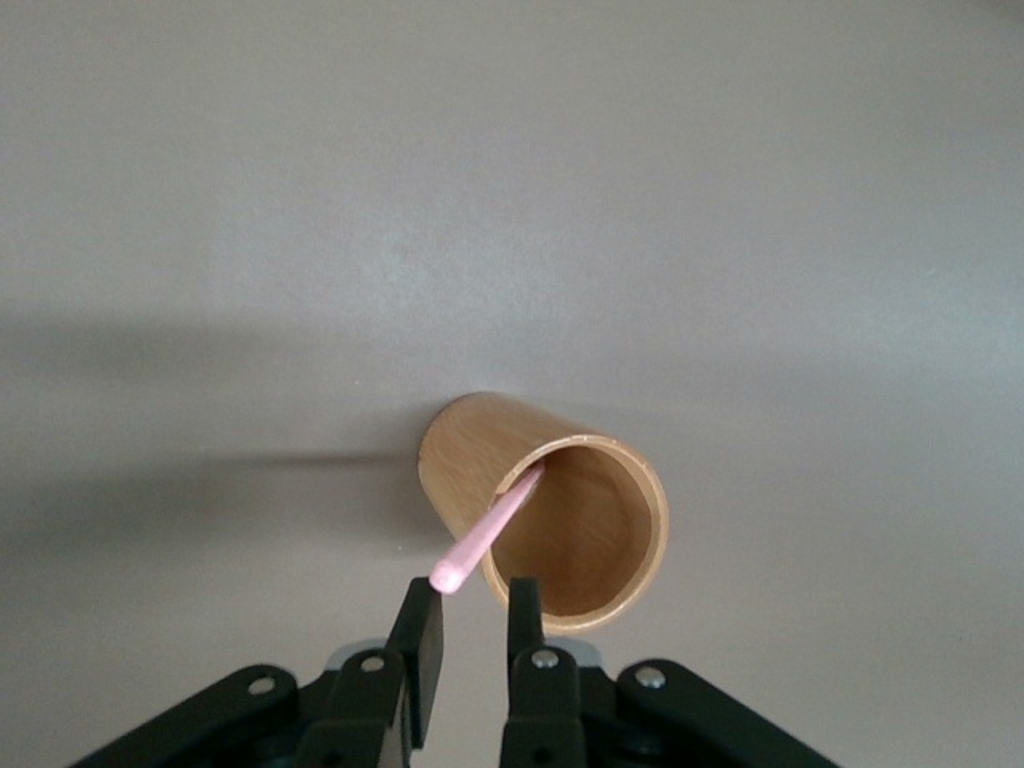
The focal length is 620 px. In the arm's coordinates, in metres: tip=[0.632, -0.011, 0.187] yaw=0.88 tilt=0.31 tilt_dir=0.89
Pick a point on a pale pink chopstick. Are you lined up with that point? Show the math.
Pale pink chopstick: pixel (453, 568)
Spot straight below the gripper: (390, 460)
Offset right in the image: about -0.006 m (measured in the arm's xy plane; from this camera angle, the point appears right of the landing spot)
Offset up in the image: about 0.016 m (measured in the arm's xy plane; from this camera angle, the point appears below the landing spot)
Image right, in the arm's axes = (cos(yaw), sin(yaw)) = (cos(0.88), sin(0.88)) = (0.637, 0.771)
Image up, in the arm's axes = (-sin(yaw), cos(yaw)) = (-0.771, 0.637)
Move = offset right * image right + offset up * image up = -0.006 * (0.637, 0.771) + 0.016 * (-0.771, 0.637) = (-0.016, 0.006) m
Target = tip + move = (0.632, -0.011) + (-0.016, 0.006) = (0.616, -0.005) m
Length of the move = sqrt((-0.016)^2 + 0.006^2) = 0.017 m
Lined up (within 0.02 m)? 0.017 < 0.02, so yes
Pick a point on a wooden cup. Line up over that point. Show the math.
Wooden cup: pixel (588, 535)
Spot straight below the gripper: (390, 460)
Offset right in the image: about 0.081 m
Offset up in the image: about -0.025 m
Image right, in the arm's axes = (cos(yaw), sin(yaw)) = (cos(0.88), sin(0.88)) = (0.637, 0.771)
Image up, in the arm's axes = (-sin(yaw), cos(yaw)) = (-0.771, 0.637)
Move = offset right * image right + offset up * image up = 0.081 * (0.637, 0.771) + (-0.025) * (-0.771, 0.637) = (0.071, 0.047) m
Target = tip + move = (0.632, -0.011) + (0.071, 0.047) = (0.703, 0.036) m
Length of the move = sqrt(0.071^2 + 0.047^2) = 0.085 m
Already lined up (within 0.02 m)? 0.085 >= 0.02, so no
